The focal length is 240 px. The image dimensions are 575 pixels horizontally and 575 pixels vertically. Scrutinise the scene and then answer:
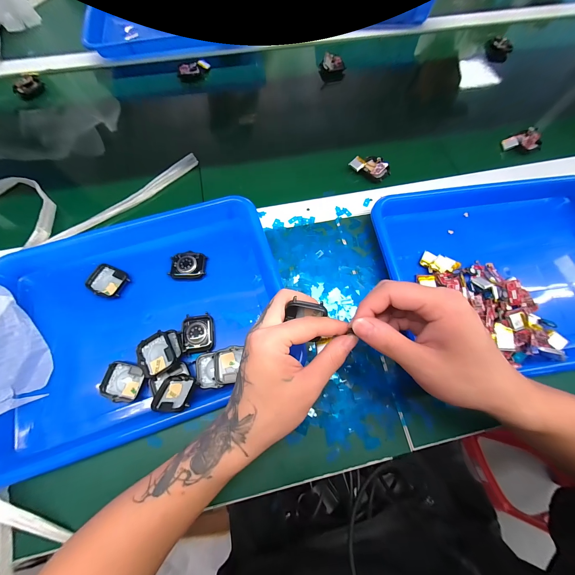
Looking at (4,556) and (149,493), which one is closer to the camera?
(149,493)

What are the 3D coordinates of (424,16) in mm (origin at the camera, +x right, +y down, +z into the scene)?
(288, -572, 516)

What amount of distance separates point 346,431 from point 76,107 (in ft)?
3.108

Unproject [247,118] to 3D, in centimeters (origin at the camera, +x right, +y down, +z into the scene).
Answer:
(-12.4, -52.6, 76.2)

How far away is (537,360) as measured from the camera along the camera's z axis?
286 millimetres

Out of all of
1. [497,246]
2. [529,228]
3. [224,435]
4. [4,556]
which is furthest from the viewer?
[497,246]

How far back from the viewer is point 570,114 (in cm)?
93.9

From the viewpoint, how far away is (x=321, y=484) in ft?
1.158

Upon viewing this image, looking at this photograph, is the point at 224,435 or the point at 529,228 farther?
the point at 529,228

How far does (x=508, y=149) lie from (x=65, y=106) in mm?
974

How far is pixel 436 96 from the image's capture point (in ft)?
3.228

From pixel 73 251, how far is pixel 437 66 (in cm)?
128.2

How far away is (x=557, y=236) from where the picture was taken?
1.259 feet

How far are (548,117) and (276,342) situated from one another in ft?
4.221

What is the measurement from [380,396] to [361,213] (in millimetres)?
250

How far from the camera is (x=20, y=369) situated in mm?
265

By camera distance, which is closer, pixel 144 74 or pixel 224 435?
pixel 224 435

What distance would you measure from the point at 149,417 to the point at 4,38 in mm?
767

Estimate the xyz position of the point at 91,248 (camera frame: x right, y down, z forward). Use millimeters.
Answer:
(-253, -50, 317)

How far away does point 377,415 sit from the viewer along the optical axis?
279 millimetres

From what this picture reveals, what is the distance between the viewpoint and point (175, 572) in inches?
28.17

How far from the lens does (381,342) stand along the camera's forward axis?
0.185m

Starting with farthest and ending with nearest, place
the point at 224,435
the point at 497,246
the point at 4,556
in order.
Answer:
the point at 497,246
the point at 4,556
the point at 224,435
